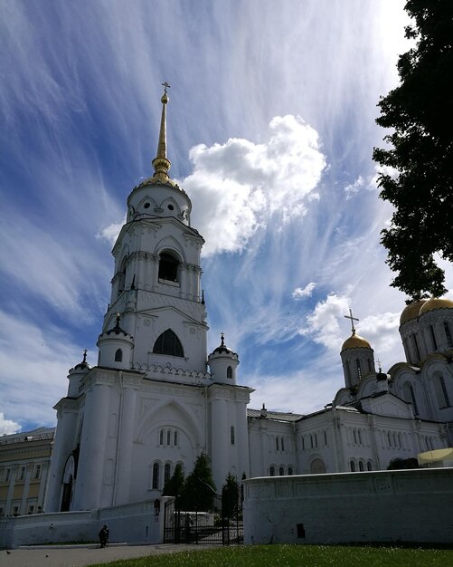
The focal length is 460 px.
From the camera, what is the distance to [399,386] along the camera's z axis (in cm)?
4188

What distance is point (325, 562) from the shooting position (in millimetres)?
8781

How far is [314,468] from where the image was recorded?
1289 inches

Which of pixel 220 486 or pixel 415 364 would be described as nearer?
pixel 220 486

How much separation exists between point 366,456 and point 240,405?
9528mm

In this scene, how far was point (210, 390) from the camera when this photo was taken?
30.3 metres

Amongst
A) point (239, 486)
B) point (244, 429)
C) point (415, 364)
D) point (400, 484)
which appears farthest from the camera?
point (415, 364)

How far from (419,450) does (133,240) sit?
87.1 ft

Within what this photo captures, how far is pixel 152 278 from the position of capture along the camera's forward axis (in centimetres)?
3369

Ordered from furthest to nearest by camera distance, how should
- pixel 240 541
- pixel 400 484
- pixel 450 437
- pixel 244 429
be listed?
pixel 450 437 → pixel 244 429 → pixel 240 541 → pixel 400 484

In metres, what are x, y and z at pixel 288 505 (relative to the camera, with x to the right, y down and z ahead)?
(1.95, 6.93, 14.41)

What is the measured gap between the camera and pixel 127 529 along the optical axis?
20141 millimetres

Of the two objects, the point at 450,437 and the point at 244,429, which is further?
the point at 450,437

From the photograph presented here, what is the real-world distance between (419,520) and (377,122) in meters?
11.4

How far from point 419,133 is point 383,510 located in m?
10.8

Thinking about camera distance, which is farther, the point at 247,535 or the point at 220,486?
the point at 220,486

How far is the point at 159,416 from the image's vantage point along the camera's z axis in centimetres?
2888

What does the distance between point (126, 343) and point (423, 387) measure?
26.7 meters

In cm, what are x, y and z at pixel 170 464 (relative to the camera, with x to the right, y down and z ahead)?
(-341, 1097, 2808)

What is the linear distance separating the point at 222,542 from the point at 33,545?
33.1 feet

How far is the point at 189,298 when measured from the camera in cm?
3472

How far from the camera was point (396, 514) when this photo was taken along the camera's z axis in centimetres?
1266

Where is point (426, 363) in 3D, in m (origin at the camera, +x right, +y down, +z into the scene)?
(17.41, 6.97, 40.22)
